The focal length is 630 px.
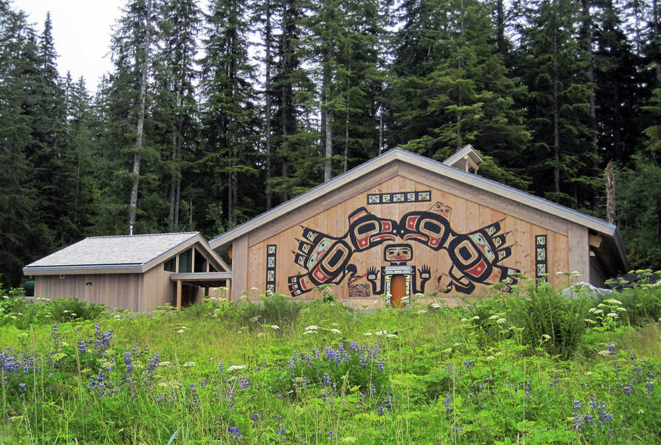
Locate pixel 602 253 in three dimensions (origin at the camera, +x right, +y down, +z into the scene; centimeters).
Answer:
(890, 103, 2077)

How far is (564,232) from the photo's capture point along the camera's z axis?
1761cm

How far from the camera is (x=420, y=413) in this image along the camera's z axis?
5281 millimetres

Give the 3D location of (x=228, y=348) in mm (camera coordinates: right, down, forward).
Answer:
(-1514, 1877, 9406)

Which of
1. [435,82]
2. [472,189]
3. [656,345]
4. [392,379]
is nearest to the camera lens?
[392,379]

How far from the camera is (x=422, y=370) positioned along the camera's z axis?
7367 mm

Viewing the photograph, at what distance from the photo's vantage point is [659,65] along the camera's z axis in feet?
128

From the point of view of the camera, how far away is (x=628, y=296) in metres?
11.2

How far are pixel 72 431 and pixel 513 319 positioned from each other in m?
6.35

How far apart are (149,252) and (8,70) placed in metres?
24.1

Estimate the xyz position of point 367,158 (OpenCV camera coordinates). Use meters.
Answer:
(2.55, -4.39, 43.25)

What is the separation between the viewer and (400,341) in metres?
7.85

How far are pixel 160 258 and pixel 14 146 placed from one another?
69.9ft

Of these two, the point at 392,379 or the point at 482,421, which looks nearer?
the point at 482,421

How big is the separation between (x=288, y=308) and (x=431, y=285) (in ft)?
22.0

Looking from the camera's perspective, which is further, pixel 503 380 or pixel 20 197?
pixel 20 197

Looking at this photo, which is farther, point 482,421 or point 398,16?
point 398,16

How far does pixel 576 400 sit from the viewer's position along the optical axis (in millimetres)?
5152

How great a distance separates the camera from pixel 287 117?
48125mm

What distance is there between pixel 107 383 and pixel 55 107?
55.4 metres

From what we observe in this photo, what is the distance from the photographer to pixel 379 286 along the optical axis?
63.3ft

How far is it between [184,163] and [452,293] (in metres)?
32.3

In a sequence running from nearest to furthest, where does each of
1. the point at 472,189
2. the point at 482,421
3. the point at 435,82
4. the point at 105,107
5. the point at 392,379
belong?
the point at 482,421, the point at 392,379, the point at 472,189, the point at 435,82, the point at 105,107
